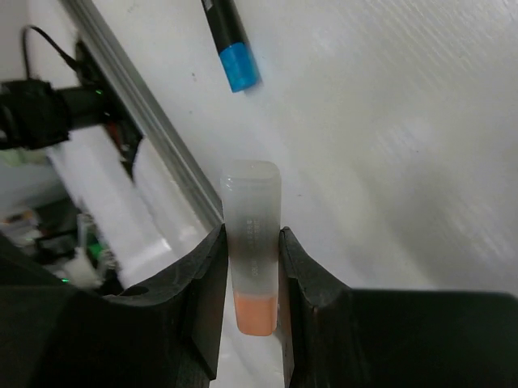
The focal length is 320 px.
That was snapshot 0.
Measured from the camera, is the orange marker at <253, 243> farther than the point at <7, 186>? No.
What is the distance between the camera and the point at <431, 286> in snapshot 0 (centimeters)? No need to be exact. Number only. 22
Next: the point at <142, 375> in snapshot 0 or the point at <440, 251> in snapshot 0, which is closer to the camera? point at <142, 375> in snapshot 0
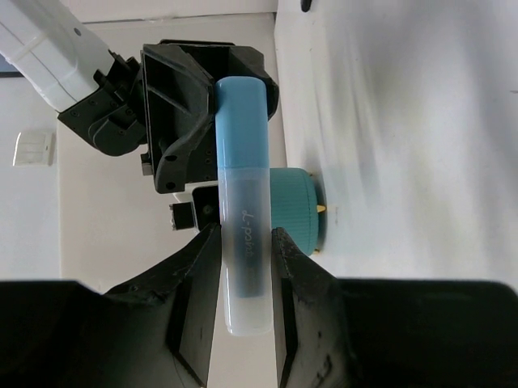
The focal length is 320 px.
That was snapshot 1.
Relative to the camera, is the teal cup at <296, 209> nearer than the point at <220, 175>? No.
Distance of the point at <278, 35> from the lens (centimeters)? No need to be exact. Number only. 78
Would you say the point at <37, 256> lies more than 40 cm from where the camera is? Yes.
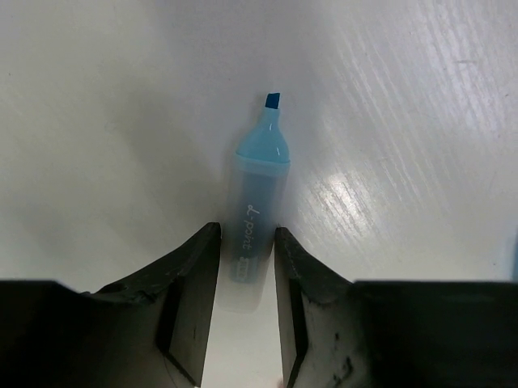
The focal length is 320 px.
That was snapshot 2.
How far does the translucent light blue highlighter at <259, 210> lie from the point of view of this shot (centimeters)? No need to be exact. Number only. 14
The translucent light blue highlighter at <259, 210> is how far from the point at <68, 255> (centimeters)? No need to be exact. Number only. 10
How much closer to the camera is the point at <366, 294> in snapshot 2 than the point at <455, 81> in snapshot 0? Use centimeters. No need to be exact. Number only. 13
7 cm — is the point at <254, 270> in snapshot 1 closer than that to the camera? No.
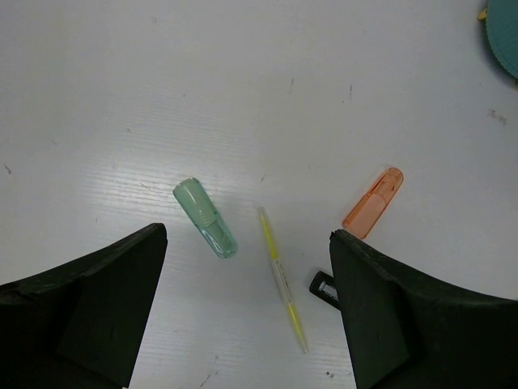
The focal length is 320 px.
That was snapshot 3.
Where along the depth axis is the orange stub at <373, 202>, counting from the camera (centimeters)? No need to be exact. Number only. 33
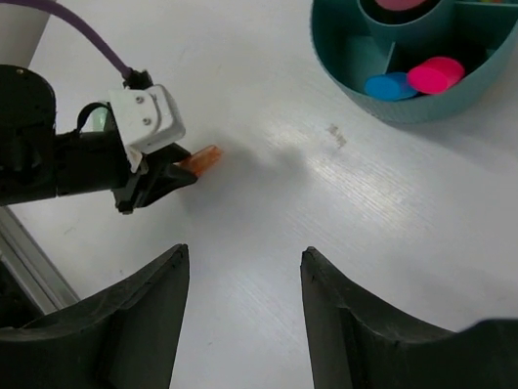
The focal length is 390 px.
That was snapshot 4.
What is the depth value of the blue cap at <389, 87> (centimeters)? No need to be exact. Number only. 25
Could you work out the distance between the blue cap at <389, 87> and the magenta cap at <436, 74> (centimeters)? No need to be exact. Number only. 3
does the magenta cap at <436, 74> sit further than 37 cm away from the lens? No.
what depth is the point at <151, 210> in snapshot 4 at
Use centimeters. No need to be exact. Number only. 50
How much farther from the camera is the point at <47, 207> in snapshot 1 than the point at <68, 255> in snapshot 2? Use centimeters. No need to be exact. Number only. 59
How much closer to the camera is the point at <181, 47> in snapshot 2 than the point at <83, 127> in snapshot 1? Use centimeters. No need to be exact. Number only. 16
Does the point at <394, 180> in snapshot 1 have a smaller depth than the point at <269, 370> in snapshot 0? Yes.
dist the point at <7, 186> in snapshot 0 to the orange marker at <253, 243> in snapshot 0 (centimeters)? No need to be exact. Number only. 261
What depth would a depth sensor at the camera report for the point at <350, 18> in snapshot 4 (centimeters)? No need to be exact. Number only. 33
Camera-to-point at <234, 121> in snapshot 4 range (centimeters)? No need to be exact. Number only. 45
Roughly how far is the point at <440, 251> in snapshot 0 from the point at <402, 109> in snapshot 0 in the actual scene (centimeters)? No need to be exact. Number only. 9
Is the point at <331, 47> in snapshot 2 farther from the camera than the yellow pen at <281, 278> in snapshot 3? No.
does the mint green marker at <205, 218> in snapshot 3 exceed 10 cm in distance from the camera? Yes.
